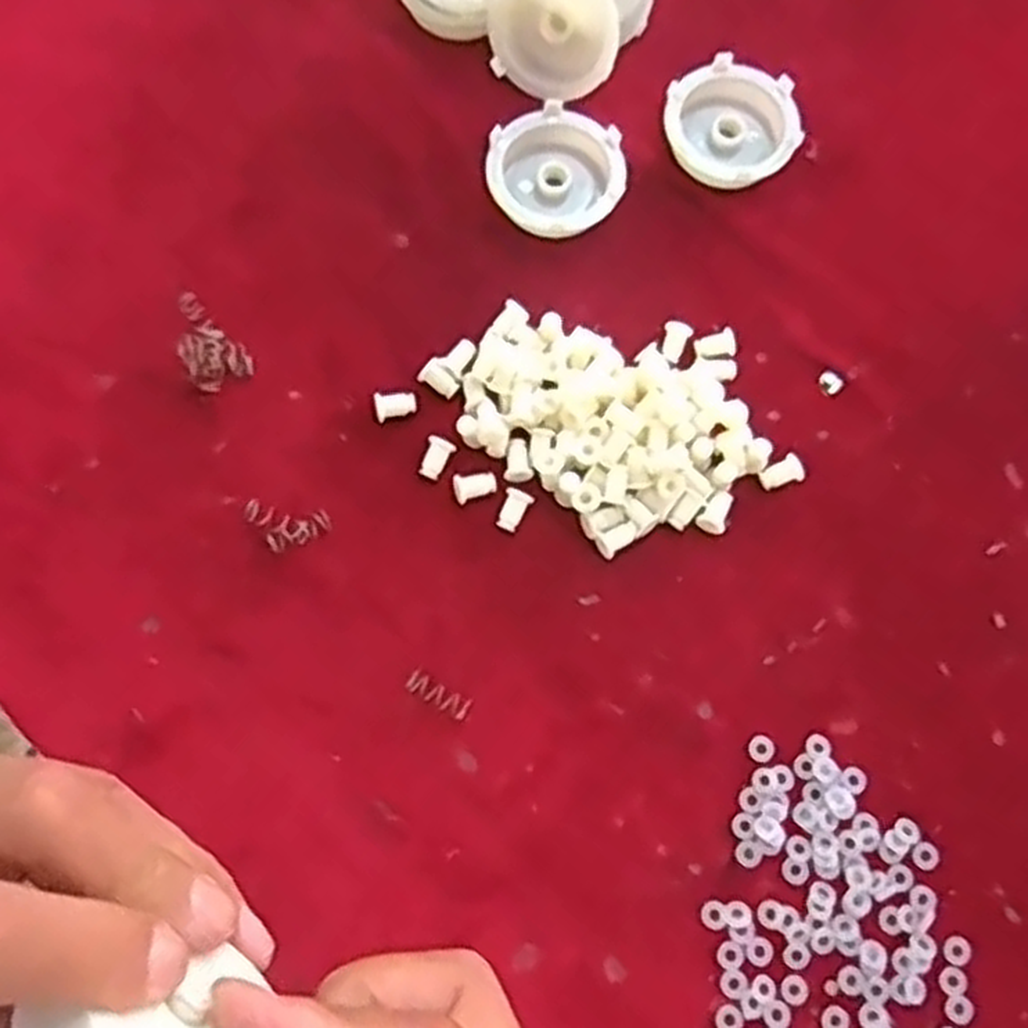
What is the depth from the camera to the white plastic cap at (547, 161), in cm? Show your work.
Edge pixels: (484, 169), (627, 169)
True size across the view ≈ 6.2 cm
Apparent size = 627 - 484 = 143 px
Focal length ≈ 970 px
Depth = focal length · true size / apparent size = 970 · 6.2 / 143 = 42.1 cm
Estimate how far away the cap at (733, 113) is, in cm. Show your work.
Edge pixels: (662, 121), (802, 122)
True size across the view ≈ 6.2 cm
Apparent size = √((802 - 662)² + (122 - 121)²) = 140 px
Depth = focal length · true size / apparent size = 970 · 6.2 / 140 = 43.0 cm
